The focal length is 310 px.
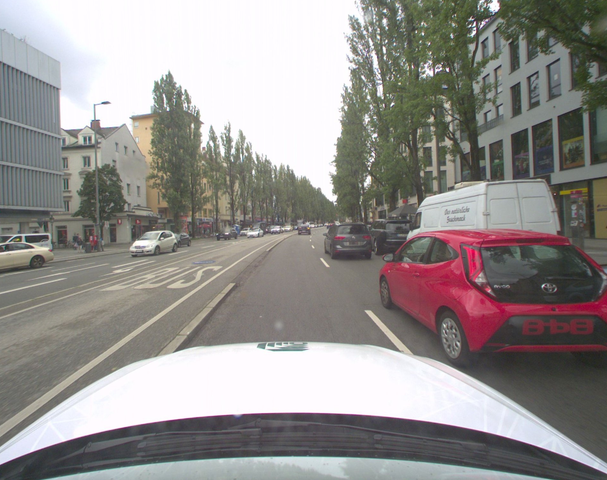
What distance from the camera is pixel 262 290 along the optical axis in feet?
24.1

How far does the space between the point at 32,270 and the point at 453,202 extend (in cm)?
1877

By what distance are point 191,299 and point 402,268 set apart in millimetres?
3984

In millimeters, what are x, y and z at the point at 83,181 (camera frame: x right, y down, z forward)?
(-29559, -7676, 38875)

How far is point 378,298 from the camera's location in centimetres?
659

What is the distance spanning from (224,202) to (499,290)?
3005 inches

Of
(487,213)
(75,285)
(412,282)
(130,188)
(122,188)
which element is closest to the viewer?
(412,282)

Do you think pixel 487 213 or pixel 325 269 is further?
pixel 325 269

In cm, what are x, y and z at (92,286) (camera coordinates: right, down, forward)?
(-561, 121, 785)

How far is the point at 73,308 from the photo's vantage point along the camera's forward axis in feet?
18.2

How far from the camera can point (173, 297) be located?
6.39 m

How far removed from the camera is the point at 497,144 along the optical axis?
2820cm

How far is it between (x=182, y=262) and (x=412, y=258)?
1086 cm

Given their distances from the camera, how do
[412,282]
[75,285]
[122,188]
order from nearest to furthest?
1. [412,282]
2. [75,285]
3. [122,188]

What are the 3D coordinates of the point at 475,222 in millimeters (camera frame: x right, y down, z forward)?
(4269, -443, 8167)

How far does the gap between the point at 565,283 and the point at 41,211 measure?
4022 centimetres

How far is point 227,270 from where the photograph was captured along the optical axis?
10085mm

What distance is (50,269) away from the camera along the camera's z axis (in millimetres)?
14551

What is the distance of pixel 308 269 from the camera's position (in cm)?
1097

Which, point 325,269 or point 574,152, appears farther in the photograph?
point 574,152

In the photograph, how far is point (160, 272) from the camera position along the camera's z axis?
9992mm

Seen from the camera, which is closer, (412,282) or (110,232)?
(412,282)

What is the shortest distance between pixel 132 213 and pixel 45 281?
40.2 metres
